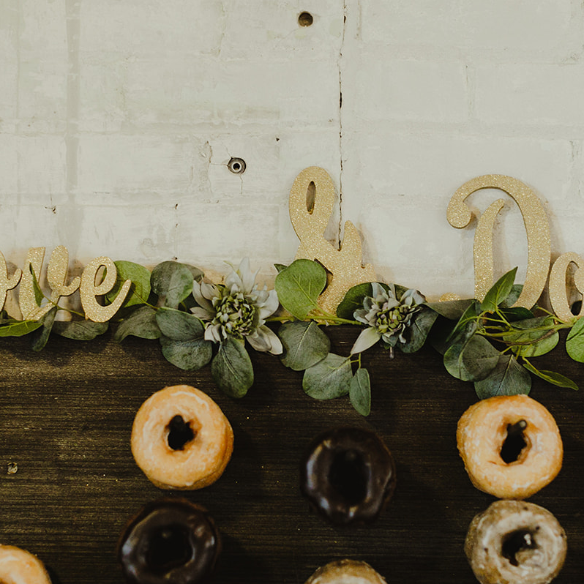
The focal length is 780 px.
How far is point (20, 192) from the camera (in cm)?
62.9
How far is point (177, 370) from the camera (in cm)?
60.6
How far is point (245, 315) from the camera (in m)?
0.59
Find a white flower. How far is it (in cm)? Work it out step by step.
Location: (238, 309)
Opposite edges: (195, 282), (282, 342)
Size in the image = sqrt((282 - 195)^2 + (342 - 282)^2) = 106 px
Real size: about 8.0 cm
Distance = focal length * real size / size in the image = 780 * 8.0 / 106 = 58.9 cm
